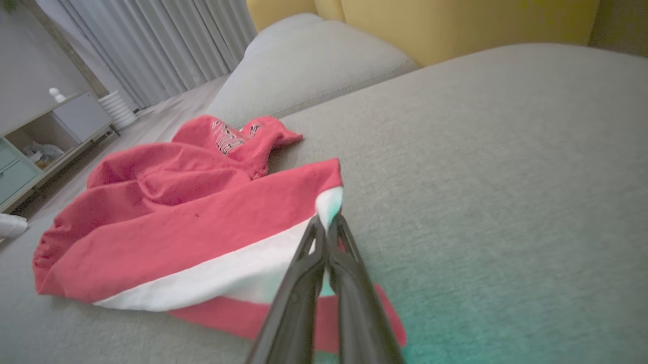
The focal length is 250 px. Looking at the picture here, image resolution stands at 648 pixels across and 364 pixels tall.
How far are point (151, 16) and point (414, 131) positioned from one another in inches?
152.39

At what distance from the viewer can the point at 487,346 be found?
0.10m

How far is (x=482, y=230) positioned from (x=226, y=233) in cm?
14.0

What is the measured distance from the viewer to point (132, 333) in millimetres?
153

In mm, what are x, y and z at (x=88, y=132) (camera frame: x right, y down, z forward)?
(-2136, -635, 2173)

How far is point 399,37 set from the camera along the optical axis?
2.007ft

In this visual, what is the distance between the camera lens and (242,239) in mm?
132

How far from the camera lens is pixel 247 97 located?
580mm

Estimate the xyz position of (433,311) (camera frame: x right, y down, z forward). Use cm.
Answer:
(5.1, 5.1, 11.6)

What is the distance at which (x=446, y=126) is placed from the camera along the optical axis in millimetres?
212

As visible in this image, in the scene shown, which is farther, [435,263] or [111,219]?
[111,219]

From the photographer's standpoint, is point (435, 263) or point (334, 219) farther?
point (435, 263)

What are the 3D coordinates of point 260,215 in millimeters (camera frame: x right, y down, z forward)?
(-34, 7, 132)

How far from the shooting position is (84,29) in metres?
2.72

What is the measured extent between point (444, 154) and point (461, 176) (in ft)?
0.09

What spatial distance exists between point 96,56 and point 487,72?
422.7 centimetres

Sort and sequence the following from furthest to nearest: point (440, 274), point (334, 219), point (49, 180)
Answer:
1. point (49, 180)
2. point (440, 274)
3. point (334, 219)

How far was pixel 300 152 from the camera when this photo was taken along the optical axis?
246mm

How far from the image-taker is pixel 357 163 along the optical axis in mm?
207

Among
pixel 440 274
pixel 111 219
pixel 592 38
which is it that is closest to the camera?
pixel 440 274

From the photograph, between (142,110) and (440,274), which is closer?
(440,274)

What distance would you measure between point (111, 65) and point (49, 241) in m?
4.07
